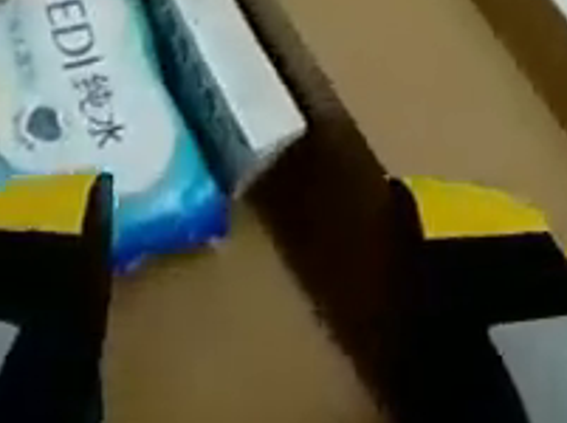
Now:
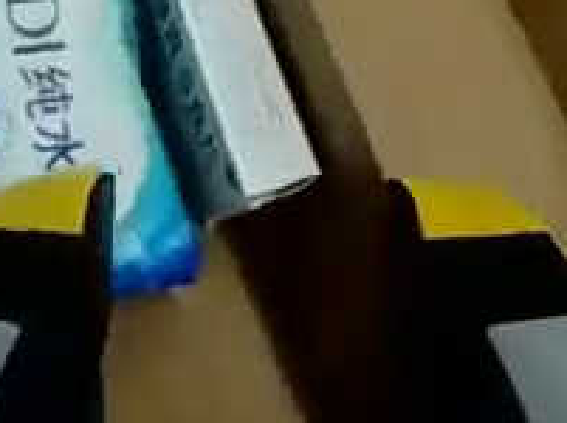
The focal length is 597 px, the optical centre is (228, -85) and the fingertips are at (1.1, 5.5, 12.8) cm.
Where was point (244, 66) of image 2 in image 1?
[241, 61]
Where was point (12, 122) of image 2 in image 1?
[70, 117]
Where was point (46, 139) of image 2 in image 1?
[97, 126]
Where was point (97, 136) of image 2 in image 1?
[134, 120]
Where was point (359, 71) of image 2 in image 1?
[325, 49]
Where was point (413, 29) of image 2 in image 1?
[371, 17]
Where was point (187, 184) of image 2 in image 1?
[210, 154]
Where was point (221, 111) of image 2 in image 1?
[228, 96]
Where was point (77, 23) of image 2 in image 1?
[108, 42]
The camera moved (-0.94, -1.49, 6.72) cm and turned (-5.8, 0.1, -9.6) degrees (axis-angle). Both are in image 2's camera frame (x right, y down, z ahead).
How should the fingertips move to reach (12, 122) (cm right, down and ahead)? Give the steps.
In image 1: (70, 117)
Lens distortion: large, but it has little effect on this depth
Without the rotation = (70, 117) rotated by (5.8, -0.1, 9.6) degrees = (47, 24)
Parallax in y = 24 - 122 = -98 px
Pixels from centre = 24 - (-85) = 109 px
Depth = (focal length · move down - pixels from centre · move ahead) / parallax = (597 · (-1.49) - 109 · 6.72) / (-98) = (-889.53 - 732.48) / (-98) = -1622.01 / (-98) = 16.6 cm
Right of the camera ≈ -6.6 cm
Down from the camera ≈ 6.3 cm
Offset = (right, down, depth) - fingertips = (-6.6, 6.3, 16.6) - (1.1, 5.5, 12.8) = (-7.7, 0.8, 3.8) cm
Would closing now pinch that exact spot? no
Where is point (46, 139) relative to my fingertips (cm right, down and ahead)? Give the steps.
In image 1: (97, 126)
Lens distortion: large, but it has little effect on this depth
Without the rotation = (97, 126) rotated by (5.8, -0.1, 9.6) degrees = (72, 37)
Parallax in y = 37 - 139 = -102 px
Pixels from centre = 37 - (-85) = 122 px
Depth = (focal length · move down - pixels from centre · move ahead) / parallax = (597 · (-1.49) - 122 · 6.72) / (-102) = (-889.53 - 819.84) / (-102) = -1709.37 / (-102) = 16.8 cm
Right of the camera ≈ -5.6 cm
Down from the camera ≈ 6.9 cm
Offset = (right, down, depth) - fingertips = (-5.6, 6.9, 16.8) - (1.1, 5.5, 12.8) = (-6.7, 1.4, 4.0) cm
Would closing now pinch that exact spot? no
